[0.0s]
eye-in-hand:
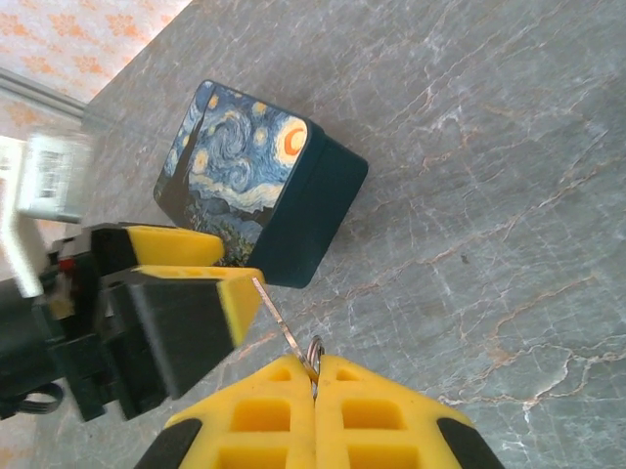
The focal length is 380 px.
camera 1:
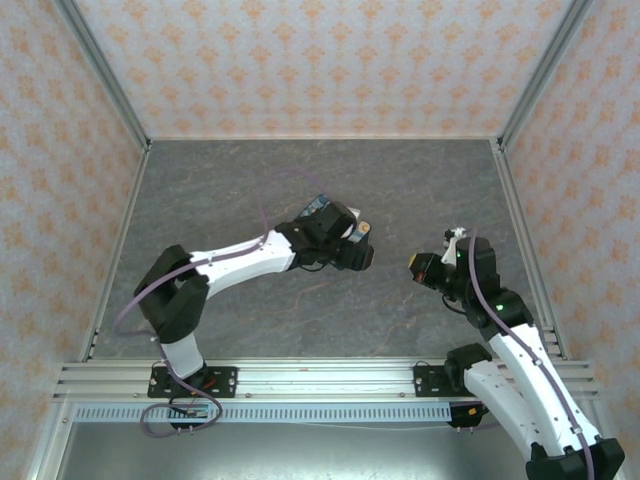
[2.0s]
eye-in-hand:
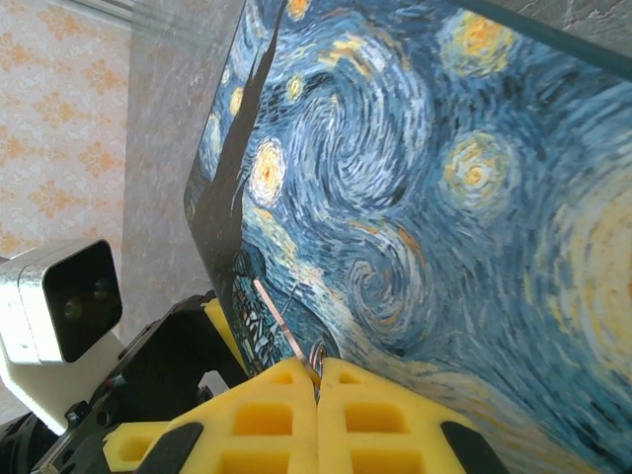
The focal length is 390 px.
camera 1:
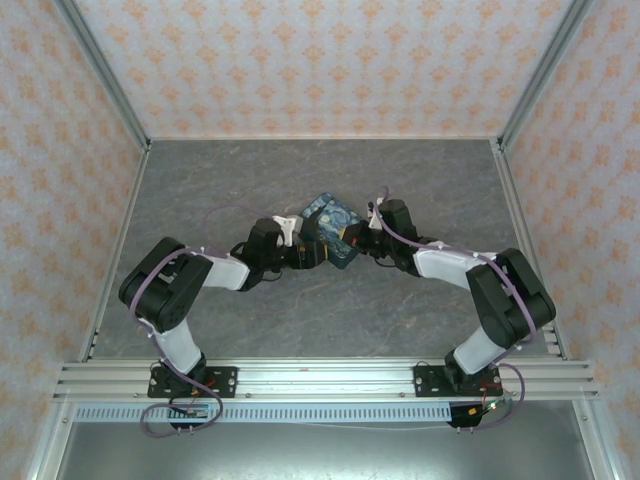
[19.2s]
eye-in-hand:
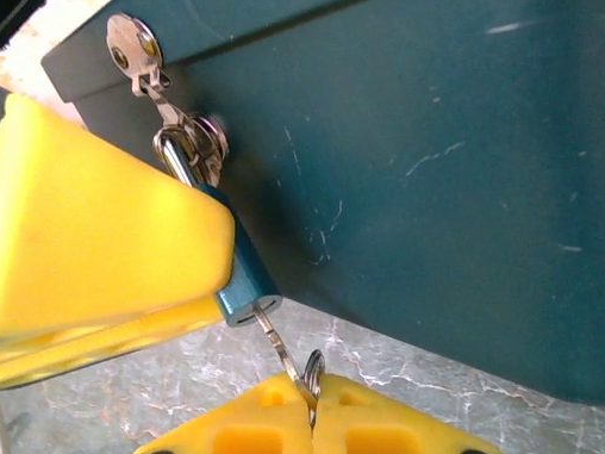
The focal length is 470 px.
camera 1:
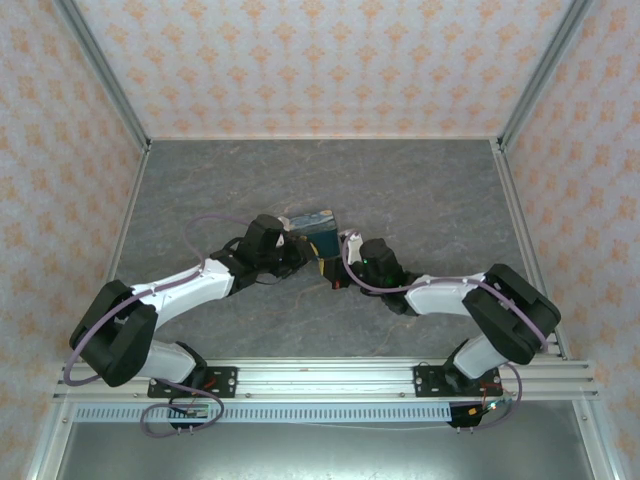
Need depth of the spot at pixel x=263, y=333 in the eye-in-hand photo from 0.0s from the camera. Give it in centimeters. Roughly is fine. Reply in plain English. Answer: Depth: 35 cm.
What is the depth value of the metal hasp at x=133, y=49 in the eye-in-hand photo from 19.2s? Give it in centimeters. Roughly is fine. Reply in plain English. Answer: Depth: 9 cm.
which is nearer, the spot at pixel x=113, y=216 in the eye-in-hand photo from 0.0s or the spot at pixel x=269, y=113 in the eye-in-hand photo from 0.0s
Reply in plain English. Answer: That's the spot at pixel x=269, y=113 in the eye-in-hand photo from 0.0s.
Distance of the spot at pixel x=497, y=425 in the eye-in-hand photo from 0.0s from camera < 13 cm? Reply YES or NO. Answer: NO
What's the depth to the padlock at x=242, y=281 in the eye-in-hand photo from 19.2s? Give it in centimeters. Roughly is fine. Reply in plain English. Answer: That's 8 cm.
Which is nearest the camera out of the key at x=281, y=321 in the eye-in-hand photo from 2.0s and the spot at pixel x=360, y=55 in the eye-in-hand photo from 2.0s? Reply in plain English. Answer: The spot at pixel x=360, y=55 in the eye-in-hand photo from 2.0s is closer.
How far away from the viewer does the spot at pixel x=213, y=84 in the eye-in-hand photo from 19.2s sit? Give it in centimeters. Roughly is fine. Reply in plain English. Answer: Its depth is about 9 cm.
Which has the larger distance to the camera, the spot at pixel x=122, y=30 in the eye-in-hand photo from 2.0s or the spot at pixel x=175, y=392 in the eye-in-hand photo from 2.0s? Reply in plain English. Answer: It would be the spot at pixel x=122, y=30 in the eye-in-hand photo from 2.0s.
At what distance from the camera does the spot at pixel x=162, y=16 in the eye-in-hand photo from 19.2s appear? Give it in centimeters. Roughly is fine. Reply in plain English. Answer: 8 cm.
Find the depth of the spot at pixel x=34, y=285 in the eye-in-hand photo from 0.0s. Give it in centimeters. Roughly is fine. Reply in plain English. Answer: It's roughly 17 cm from the lens.
